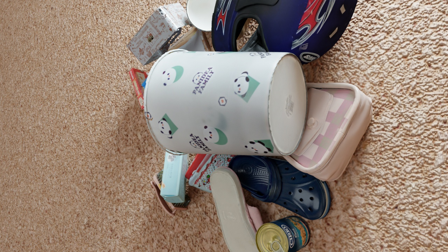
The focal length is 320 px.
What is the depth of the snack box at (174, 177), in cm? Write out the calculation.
Opposite edges: (176, 155), (172, 203)
True size ≈ 13.3 cm
Size in the image = √((176 - 172)² + (203 - 155)²) = 48 px
Depth = focal length × true size / size in the image = 320 × 13.3 / 48 = 88.7 cm
